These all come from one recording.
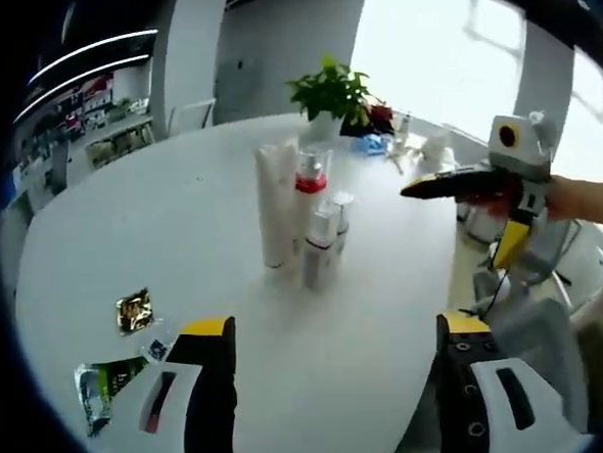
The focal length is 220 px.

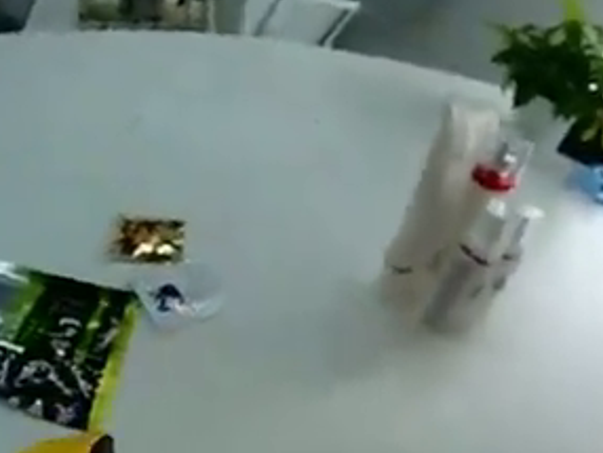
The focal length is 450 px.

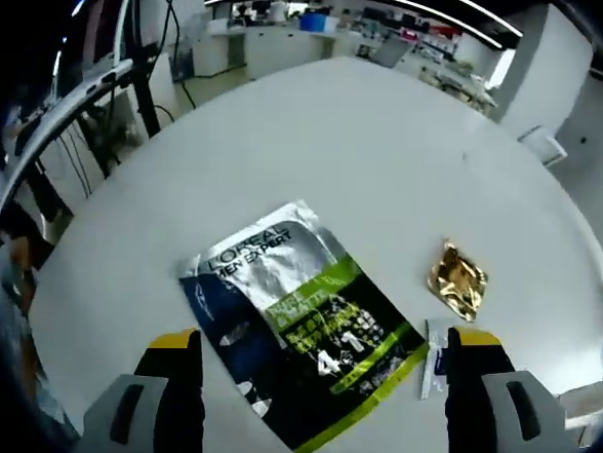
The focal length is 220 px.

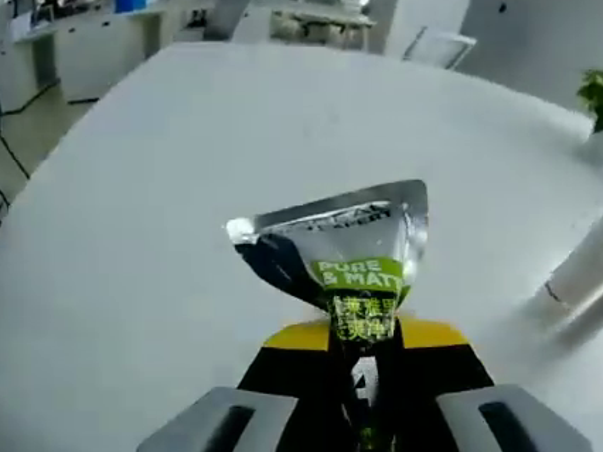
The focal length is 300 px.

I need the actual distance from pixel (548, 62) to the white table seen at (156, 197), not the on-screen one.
288.2 cm.
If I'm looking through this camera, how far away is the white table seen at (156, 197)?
29.8 cm.
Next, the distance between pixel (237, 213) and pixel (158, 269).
9.9 cm.
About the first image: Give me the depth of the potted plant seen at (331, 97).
75.9 cm.
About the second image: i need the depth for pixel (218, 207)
44.1 cm.
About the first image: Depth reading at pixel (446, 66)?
126.4 cm.
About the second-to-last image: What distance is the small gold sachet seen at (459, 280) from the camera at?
15.0 cm.
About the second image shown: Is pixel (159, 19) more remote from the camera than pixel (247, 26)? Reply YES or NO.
YES.
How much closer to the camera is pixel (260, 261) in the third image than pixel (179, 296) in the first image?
9.4 cm.
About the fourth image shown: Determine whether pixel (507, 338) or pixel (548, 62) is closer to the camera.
Pixel (507, 338).
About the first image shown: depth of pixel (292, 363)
19.9 cm.
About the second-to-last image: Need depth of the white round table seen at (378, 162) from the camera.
23.4 cm.
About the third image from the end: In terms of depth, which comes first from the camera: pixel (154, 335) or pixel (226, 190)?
Pixel (154, 335).
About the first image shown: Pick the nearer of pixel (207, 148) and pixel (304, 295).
Pixel (304, 295).
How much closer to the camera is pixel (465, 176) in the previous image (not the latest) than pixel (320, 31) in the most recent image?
321.3 cm.
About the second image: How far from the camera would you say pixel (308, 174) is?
54.7 cm.
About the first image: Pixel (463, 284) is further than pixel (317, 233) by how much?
85.1 cm.
